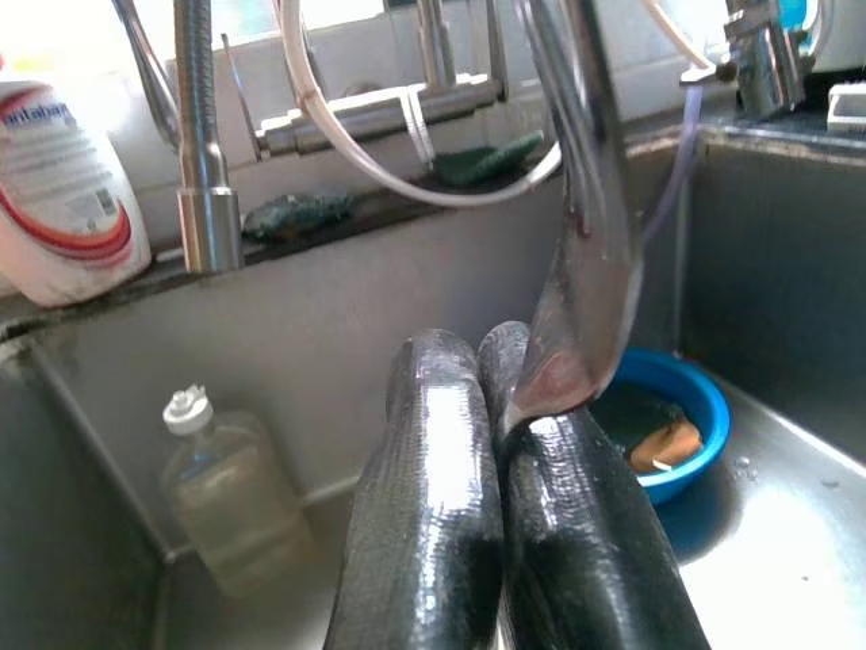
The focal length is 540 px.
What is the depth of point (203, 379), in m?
0.380
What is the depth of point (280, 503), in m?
0.388
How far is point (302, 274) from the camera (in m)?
0.377
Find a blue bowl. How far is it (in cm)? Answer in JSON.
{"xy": [659, 373], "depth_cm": 45.1}
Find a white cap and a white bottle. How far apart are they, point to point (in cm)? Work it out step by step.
White cap: pixel (187, 413), depth ~ 32.9 cm
White bottle: pixel (236, 507), depth ~ 36.1 cm
Offset in the image plane ~ 7.1 cm
Depth offset = 36.1 - 32.9 = 3.2 cm
Straight-line distance = sqrt(offset in the image plane**2 + depth offset**2) = sqrt(7.1**2 + 3.2**2) = 7.8 cm
